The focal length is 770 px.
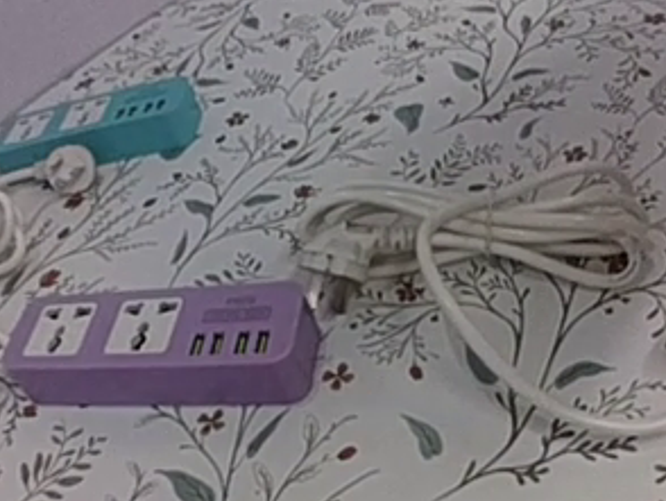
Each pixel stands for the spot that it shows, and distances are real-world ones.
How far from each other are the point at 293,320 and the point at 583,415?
13.1 centimetres

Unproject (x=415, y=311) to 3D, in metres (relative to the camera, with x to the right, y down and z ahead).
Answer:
(0.040, 0.029, 0.368)

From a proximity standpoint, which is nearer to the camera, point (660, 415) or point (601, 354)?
point (660, 415)

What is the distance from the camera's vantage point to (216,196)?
1.557 feet

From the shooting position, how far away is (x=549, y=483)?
28.6 cm

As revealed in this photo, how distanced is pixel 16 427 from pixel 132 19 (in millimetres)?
458

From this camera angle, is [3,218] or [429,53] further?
[429,53]

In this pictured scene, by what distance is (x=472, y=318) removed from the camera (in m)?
0.357

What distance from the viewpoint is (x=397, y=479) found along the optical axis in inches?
11.99

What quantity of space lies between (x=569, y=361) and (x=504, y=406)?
3.7 centimetres

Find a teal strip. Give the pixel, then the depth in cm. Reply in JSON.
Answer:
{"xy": [105, 123], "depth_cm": 51.8}

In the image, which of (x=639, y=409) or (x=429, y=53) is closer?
(x=639, y=409)

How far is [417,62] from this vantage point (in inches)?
21.24

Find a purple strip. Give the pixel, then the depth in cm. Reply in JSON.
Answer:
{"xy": [161, 343], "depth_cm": 35.0}

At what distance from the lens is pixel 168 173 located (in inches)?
19.98

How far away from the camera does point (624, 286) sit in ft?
1.143

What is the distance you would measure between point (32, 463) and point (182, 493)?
0.089 metres

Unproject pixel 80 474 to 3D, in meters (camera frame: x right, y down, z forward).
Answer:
(-0.121, 0.104, 0.342)

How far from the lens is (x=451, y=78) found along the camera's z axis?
0.515 meters
